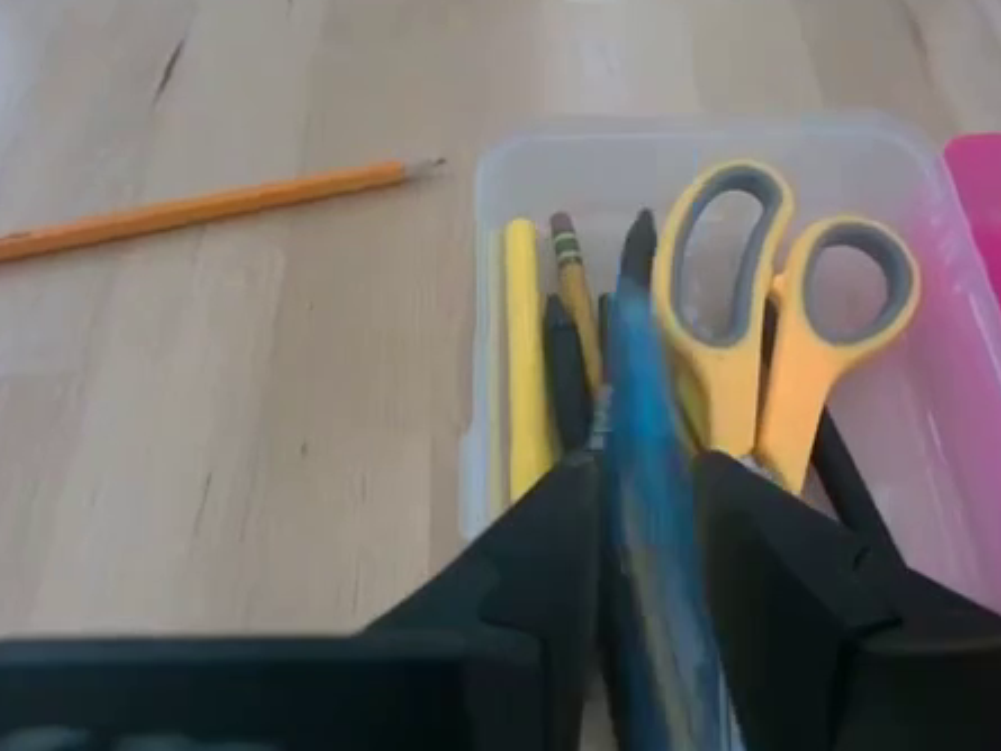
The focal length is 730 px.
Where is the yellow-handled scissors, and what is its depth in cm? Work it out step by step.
Pixel: (761, 430)
Edges: (658, 263), (853, 366)
Size in pixels = √((853 − 658)² + (366 − 263)²) = 221 px
Real size ≈ 6.0 cm
Distance from the camera = focal length × real size ÷ size in pixels = 730 × 6.0 ÷ 221 = 19.8 cm
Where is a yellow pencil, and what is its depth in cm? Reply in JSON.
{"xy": [576, 297], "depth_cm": 20.9}
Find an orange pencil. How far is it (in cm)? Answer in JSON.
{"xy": [118, 225], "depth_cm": 22.2}
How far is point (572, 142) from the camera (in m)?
0.21
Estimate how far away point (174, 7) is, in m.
0.28
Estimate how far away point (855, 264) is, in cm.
21.3
